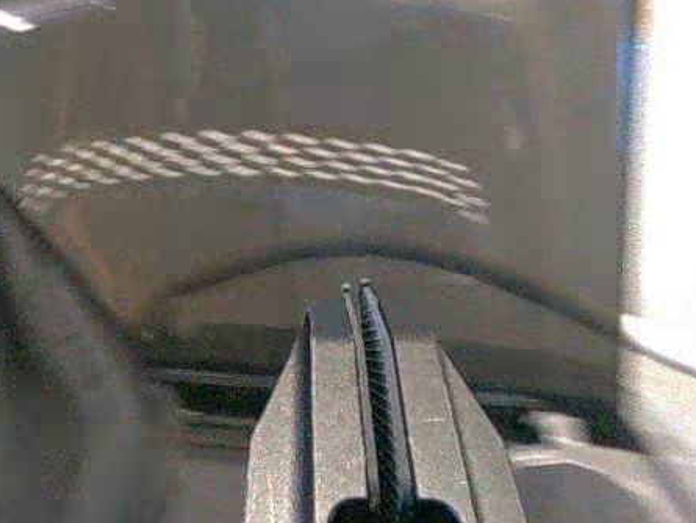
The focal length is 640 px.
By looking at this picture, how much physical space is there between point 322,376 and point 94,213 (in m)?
0.309

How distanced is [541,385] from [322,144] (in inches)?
6.40

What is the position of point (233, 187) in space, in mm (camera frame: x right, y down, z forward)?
(-62, -41, 341)

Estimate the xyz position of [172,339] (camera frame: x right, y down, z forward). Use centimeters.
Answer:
(-10.0, 4.4, 35.9)

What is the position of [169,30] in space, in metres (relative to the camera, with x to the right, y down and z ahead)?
(-0.095, -0.124, 0.325)

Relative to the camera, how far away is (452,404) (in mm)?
83

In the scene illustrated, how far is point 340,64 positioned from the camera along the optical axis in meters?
0.320

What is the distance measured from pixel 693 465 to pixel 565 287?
0.090m

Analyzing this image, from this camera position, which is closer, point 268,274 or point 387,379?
point 387,379

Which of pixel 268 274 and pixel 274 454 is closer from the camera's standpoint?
pixel 274 454

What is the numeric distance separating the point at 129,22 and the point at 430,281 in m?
0.213

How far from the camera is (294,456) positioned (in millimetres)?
75

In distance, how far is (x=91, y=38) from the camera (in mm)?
332

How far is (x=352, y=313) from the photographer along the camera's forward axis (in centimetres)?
9.8

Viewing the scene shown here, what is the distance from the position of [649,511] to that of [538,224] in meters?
0.130

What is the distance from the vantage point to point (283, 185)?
338 millimetres

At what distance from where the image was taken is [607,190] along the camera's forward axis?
1.032 feet

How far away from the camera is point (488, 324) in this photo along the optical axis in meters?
0.330

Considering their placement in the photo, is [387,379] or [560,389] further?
[560,389]

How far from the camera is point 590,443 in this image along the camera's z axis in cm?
30.6
